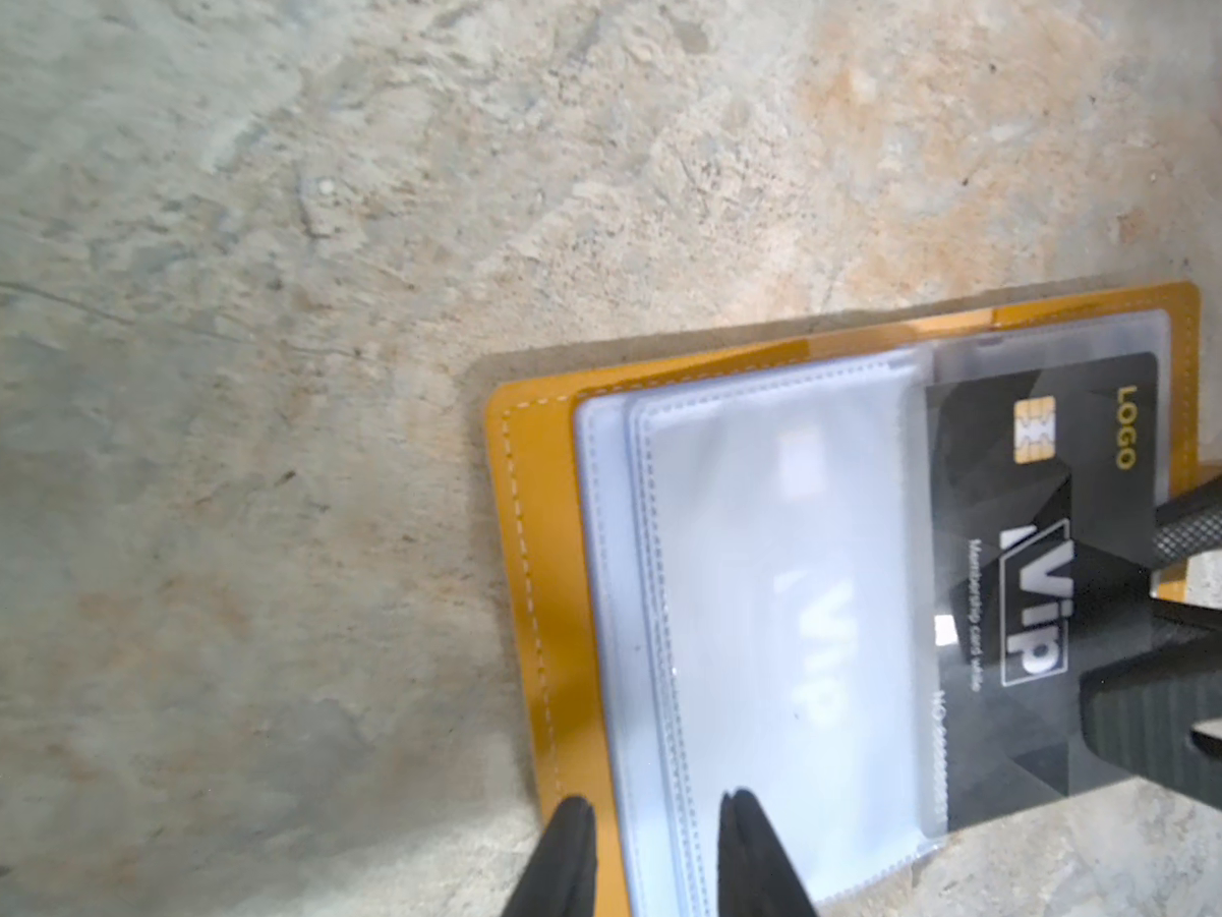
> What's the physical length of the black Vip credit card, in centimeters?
8.5
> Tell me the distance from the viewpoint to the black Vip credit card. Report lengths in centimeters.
13.0
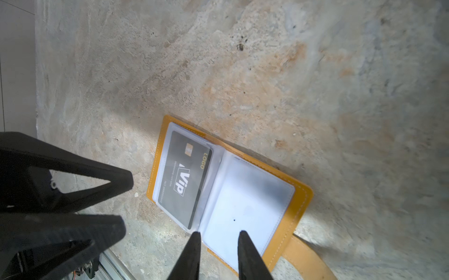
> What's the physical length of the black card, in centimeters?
9.1
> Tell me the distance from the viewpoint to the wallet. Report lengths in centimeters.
15.8
